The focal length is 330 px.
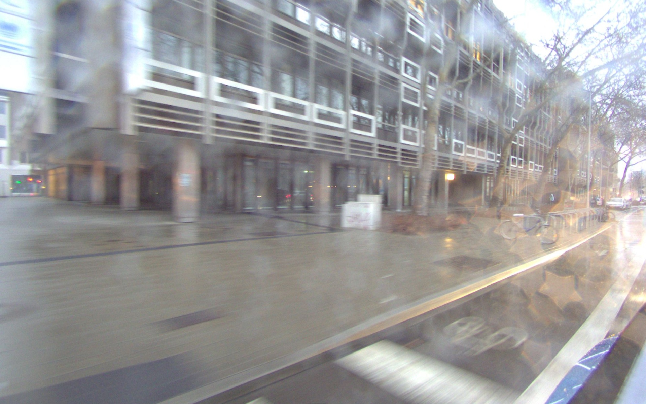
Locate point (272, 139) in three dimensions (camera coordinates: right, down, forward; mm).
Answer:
(-2075, -2521, 15001)

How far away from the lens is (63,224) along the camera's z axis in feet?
37.7

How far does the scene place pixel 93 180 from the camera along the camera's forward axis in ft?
76.4

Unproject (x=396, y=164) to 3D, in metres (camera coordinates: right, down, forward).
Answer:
(5.41, -2.26, 23.20)

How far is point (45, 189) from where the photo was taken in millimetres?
41356

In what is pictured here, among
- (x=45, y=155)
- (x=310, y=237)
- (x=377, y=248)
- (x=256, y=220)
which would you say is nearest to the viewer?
(x=377, y=248)

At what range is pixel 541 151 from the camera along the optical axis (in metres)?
44.9

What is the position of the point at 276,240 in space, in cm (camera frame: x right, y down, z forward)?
(-116, 112, 919)

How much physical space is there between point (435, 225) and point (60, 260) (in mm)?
11358

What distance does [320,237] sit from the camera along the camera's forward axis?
9.78 metres

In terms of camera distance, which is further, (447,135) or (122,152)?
(447,135)

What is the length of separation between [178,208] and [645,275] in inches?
529

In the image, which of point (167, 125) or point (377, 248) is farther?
point (167, 125)

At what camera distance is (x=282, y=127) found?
15337mm

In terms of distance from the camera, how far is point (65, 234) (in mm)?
9308

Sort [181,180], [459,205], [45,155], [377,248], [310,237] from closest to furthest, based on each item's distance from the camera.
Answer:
1. [377,248]
2. [310,237]
3. [181,180]
4. [45,155]
5. [459,205]

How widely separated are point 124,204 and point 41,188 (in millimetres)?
37056

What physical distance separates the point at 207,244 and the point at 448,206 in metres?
24.7

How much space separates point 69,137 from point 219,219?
6.62 meters

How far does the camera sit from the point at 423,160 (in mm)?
14755

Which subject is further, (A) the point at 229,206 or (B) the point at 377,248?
(A) the point at 229,206

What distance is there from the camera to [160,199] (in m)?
25.4

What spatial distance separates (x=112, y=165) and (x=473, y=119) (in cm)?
2953
